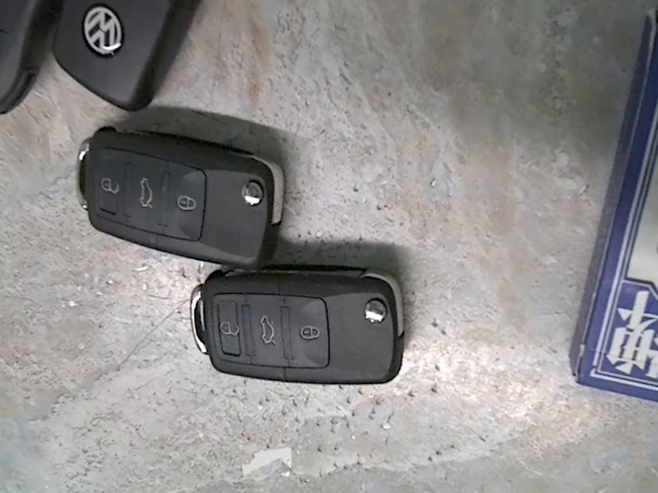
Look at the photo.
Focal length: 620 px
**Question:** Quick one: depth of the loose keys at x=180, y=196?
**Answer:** 190 mm

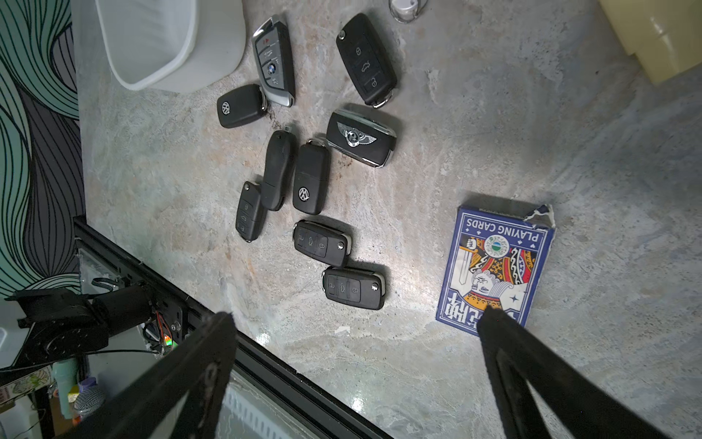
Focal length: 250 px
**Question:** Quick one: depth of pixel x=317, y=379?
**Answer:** 275 mm

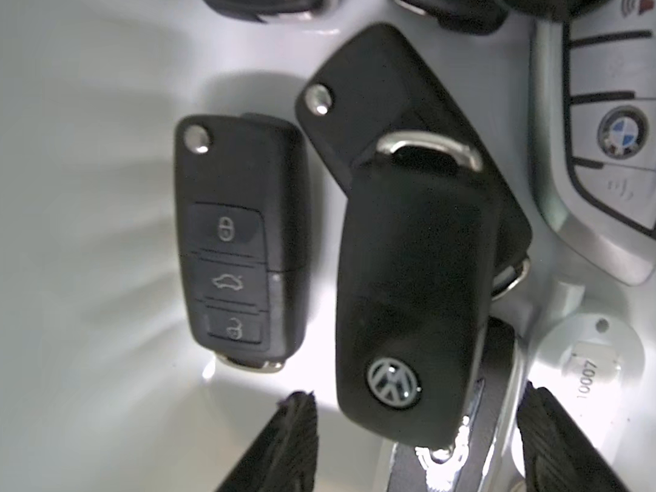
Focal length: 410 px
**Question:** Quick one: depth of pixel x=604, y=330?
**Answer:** 104 mm

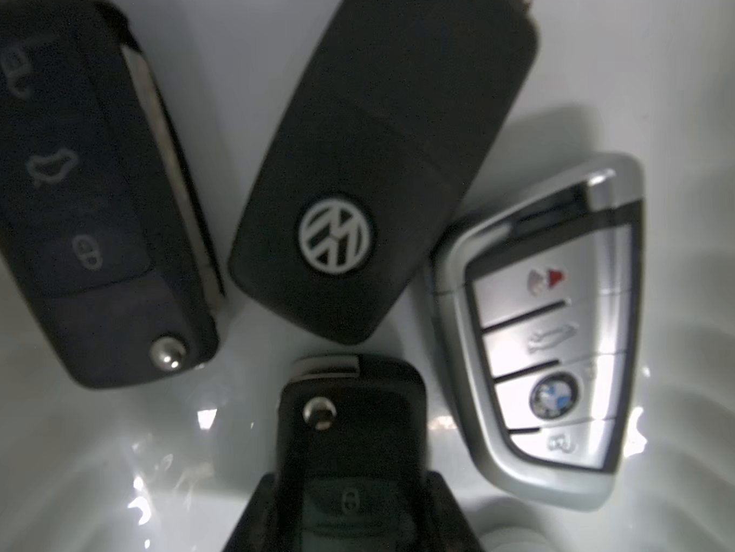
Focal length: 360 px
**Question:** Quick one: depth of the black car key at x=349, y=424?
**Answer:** 75 mm

